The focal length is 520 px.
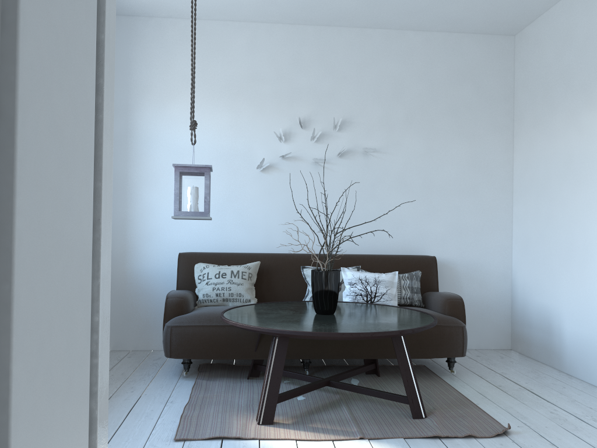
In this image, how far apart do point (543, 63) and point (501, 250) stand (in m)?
1.59

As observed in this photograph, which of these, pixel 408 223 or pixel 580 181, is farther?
pixel 408 223

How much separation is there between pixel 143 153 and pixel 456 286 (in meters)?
2.94

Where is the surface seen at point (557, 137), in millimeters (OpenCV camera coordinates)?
(1986, -736, 3961)

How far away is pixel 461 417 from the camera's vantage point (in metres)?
2.79

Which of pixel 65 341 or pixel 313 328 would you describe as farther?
pixel 313 328

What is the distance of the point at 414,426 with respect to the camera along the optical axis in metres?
2.66

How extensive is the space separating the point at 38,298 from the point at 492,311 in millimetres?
4613

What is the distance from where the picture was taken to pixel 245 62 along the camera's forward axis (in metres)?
4.43

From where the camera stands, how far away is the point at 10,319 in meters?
0.43

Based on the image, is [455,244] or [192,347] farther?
[455,244]

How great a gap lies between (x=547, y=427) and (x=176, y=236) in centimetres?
303

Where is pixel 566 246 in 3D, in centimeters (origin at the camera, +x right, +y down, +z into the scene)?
(198, 10, 383)

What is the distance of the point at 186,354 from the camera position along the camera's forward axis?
3.42 meters

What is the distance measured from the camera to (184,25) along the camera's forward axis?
439cm

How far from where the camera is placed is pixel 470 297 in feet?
15.0

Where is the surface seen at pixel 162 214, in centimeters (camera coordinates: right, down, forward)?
(-114, -16, 436)

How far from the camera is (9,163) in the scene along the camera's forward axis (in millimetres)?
433

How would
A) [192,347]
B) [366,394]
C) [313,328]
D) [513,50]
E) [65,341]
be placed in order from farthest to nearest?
[513,50] → [192,347] → [366,394] → [313,328] → [65,341]

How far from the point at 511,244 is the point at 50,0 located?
4661 mm

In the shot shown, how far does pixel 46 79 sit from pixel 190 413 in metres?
2.53

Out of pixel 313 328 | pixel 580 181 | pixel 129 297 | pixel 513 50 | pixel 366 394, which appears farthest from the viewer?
pixel 513 50

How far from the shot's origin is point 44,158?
0.49 metres
